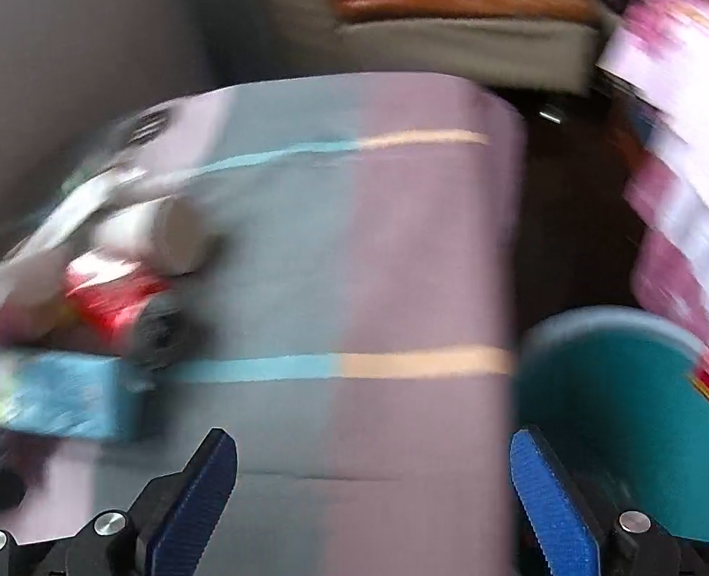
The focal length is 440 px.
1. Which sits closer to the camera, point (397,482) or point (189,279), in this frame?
point (397,482)
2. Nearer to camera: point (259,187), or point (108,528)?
point (108,528)
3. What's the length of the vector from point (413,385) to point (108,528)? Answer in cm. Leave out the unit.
18.4
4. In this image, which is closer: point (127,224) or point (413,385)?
point (413,385)
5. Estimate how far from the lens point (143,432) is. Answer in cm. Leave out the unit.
23.9
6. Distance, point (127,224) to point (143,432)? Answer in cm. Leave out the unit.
14.2
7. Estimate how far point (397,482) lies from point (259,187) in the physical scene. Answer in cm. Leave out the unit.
24.9
